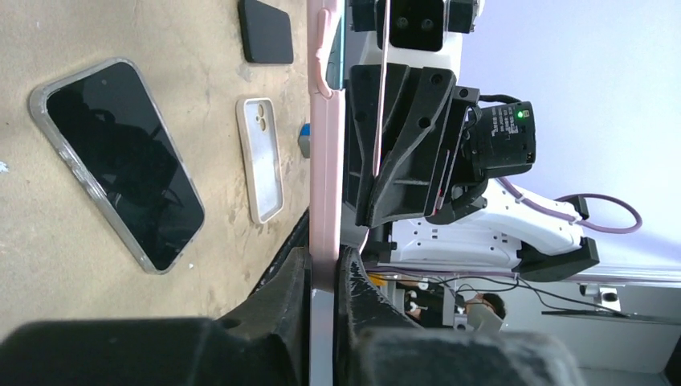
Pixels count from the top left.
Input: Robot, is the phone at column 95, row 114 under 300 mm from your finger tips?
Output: yes
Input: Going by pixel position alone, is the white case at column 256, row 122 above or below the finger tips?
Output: above
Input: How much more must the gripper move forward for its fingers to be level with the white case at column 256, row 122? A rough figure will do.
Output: 11 in
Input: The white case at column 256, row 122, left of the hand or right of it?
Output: left
